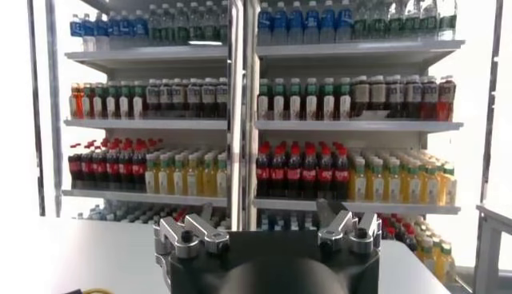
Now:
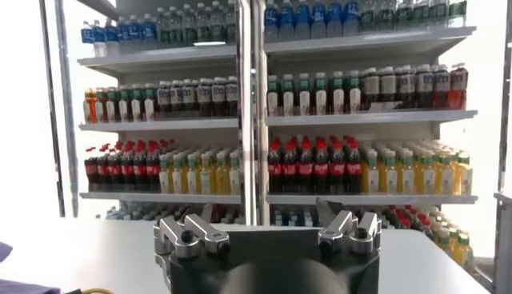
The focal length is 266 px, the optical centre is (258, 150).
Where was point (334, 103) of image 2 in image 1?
[324, 109]
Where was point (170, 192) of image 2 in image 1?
[155, 193]
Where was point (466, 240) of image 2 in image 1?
[449, 250]
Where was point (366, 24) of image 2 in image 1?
[359, 32]
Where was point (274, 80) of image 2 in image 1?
[266, 83]
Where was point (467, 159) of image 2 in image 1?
[452, 170]
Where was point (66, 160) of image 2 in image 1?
[50, 155]
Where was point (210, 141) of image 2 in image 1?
[199, 142]
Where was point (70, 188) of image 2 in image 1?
[52, 185]
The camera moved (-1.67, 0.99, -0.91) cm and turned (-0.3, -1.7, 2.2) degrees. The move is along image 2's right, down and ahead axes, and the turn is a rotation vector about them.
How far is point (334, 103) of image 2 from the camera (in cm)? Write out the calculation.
Match in image 1: (324, 109)
Lens distortion: small
Without the rotation = (324, 109) rotated by (0.3, 1.7, -2.2) degrees = (331, 105)
Shift in x = 331 − 334 = -3 px, too small to triangulate
Estimated depth ≈ 119.4 cm
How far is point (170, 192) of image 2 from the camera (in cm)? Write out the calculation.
Match in image 1: (155, 193)
Lens distortion: small
Without the rotation = (155, 193) rotated by (0.3, 1.7, -2.2) degrees = (166, 195)
Shift in x = 166 − 170 = -4 px, too small to triangulate
Estimated depth ≈ 132.3 cm
